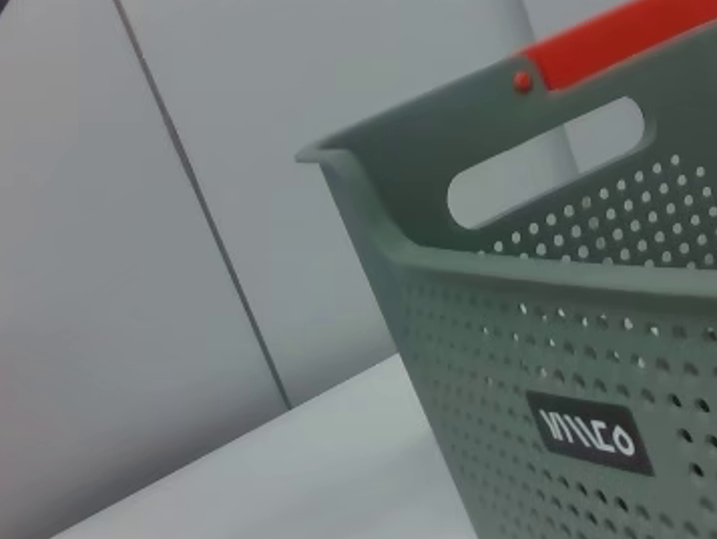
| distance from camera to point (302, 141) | 0.860 metres. |
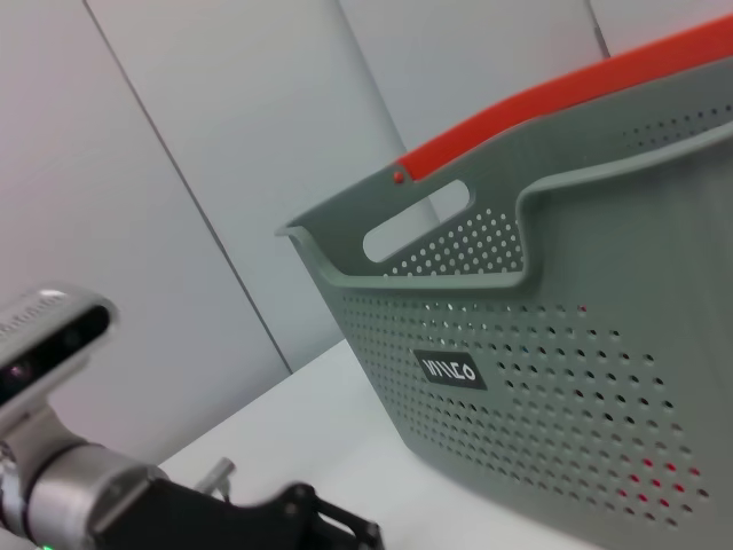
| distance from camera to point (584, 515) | 0.342 metres. |
